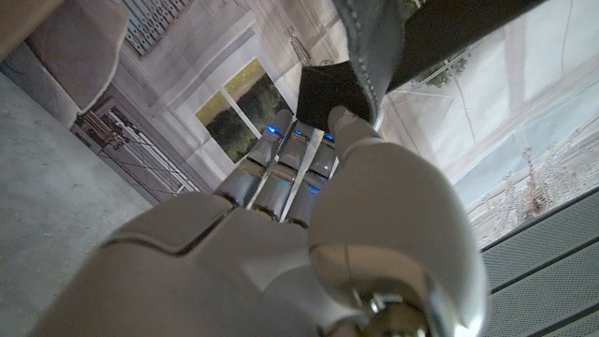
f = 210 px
Prompt: Depth estimate for the spot at (427, 89), please.
Response: The depth is 36.6 cm.

Prompt: Give the depth of the spot at (531, 194) relative to the camera.
Response: It's 48.4 cm away.

Prompt: How much more remote from the camera is the spot at (524, 202) than the spot at (220, 40)?
Response: 11.0 cm, approximately.

